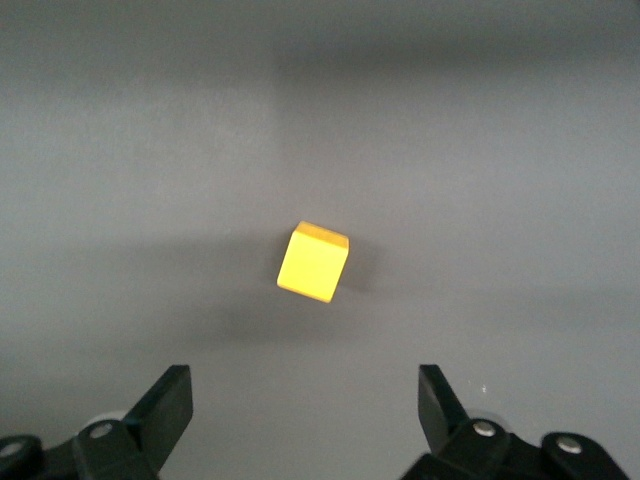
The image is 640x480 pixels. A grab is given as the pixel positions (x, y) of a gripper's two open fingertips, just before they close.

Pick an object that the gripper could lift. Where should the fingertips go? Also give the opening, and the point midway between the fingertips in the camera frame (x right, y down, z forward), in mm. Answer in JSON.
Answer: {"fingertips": [[278, 245], [351, 271]], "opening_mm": 72, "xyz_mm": [-7, 15, 359]}

